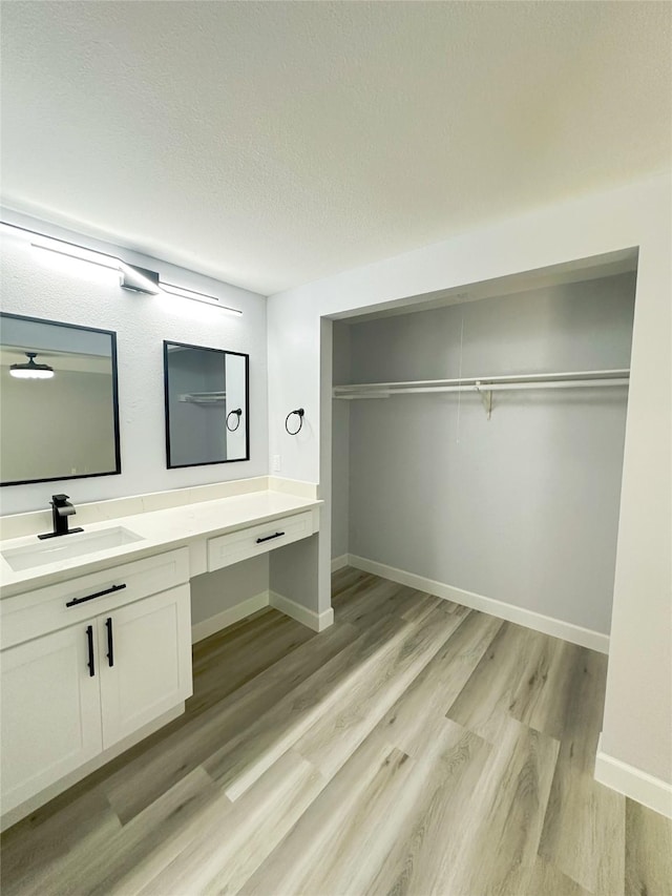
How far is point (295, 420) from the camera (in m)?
2.607
